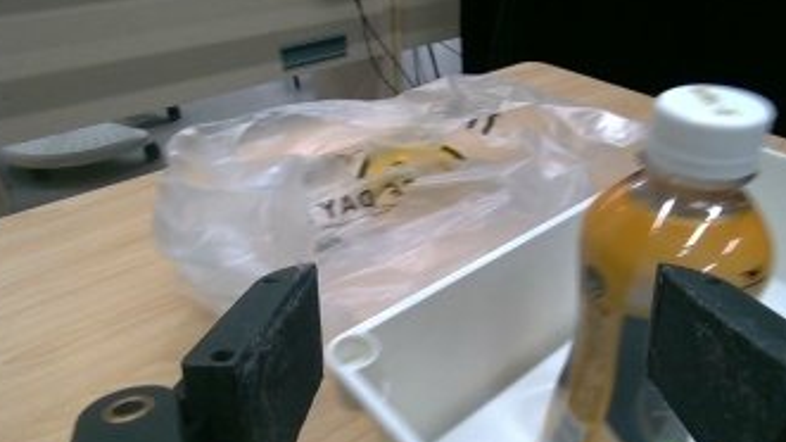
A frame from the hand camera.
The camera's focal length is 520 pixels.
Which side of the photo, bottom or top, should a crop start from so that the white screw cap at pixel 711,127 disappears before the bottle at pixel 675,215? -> Top
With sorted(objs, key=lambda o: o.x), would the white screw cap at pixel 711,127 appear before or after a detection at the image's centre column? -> After
